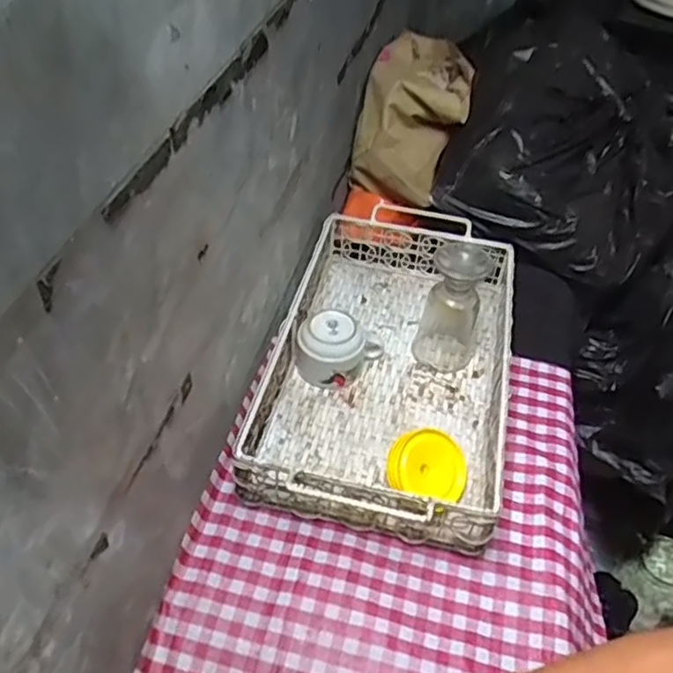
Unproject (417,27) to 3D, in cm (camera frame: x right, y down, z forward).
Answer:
(16.1, -61.6, 129.2)

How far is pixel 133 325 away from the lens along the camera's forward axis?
1.338ft

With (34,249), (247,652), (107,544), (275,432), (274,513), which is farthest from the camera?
(275,432)

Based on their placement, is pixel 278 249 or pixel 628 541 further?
pixel 628 541

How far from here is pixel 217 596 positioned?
59.1 centimetres

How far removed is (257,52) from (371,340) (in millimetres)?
360

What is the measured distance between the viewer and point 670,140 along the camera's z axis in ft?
3.930

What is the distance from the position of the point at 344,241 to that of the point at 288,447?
1.009ft

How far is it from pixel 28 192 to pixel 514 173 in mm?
648

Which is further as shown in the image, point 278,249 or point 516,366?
point 516,366

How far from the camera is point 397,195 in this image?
0.975 m

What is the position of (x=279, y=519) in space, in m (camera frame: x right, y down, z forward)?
(-0.056, 0.181, 0.641)

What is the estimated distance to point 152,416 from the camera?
18.62 inches

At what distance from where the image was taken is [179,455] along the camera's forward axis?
54.4 cm

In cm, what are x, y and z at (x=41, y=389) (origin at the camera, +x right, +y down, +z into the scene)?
(-14.9, 2.7, 32.8)

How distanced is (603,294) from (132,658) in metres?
0.742

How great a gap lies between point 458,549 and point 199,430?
0.902 ft

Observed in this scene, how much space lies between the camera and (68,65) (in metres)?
0.292

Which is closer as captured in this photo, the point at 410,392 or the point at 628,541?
the point at 410,392

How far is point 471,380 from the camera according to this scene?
2.526 feet

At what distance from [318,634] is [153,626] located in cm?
14.6

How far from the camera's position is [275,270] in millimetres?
710

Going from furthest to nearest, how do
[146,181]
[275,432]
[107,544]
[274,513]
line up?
[275,432] → [274,513] → [107,544] → [146,181]
